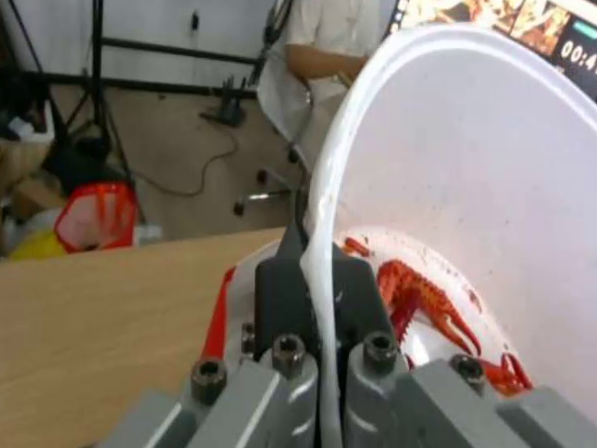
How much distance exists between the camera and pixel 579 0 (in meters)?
1.171

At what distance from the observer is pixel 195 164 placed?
243.8cm

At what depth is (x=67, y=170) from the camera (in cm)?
175.8

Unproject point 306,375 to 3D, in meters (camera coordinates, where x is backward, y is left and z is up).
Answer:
(-0.094, -0.002, -0.027)

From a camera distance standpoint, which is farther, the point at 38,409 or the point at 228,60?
the point at 228,60

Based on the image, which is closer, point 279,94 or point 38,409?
point 38,409

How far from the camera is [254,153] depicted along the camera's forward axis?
2.786 m

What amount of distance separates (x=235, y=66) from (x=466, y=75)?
3068 mm

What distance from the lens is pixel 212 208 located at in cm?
221.4

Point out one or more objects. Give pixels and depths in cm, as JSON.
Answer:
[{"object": "bowl", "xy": [532, 226], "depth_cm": 21.5}]

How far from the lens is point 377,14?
80.48 inches

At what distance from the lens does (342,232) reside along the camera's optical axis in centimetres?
20.7

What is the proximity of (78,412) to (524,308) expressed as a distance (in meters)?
0.445

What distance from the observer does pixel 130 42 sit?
254.9 centimetres

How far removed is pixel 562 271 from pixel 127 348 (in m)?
0.476

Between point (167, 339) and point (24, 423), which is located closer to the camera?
point (24, 423)

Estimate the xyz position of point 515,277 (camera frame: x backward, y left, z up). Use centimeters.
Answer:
(-22.1, -11.7, -2.2)

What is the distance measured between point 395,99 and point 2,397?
471mm
